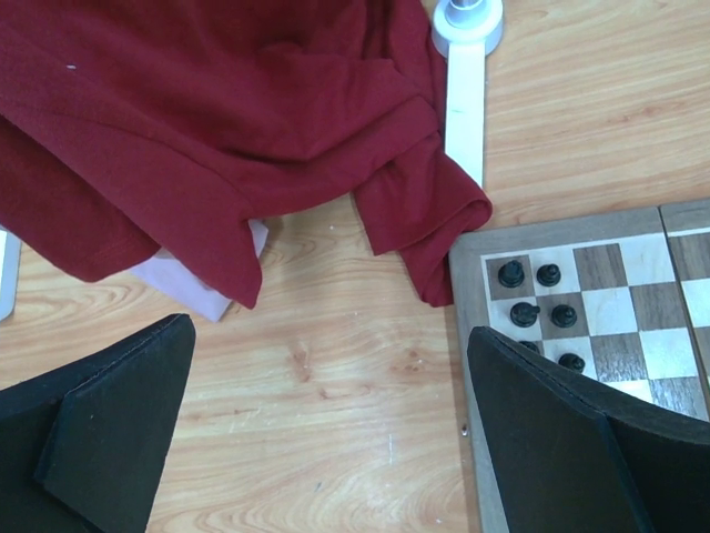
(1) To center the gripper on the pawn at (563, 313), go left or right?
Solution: Right
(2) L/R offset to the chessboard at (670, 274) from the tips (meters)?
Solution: Right 0.224 meters
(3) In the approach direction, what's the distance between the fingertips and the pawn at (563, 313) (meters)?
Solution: 0.107 meters
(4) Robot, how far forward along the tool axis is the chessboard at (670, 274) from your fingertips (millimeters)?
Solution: 123 millimeters
